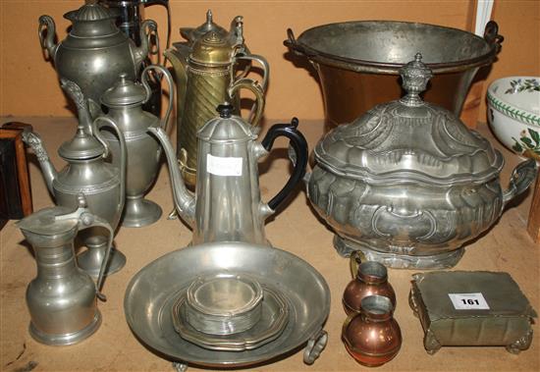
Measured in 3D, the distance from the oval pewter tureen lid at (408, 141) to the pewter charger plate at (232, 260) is 0.31 m.
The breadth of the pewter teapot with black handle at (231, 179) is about 0.22 m.
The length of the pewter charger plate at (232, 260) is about 0.28 m.
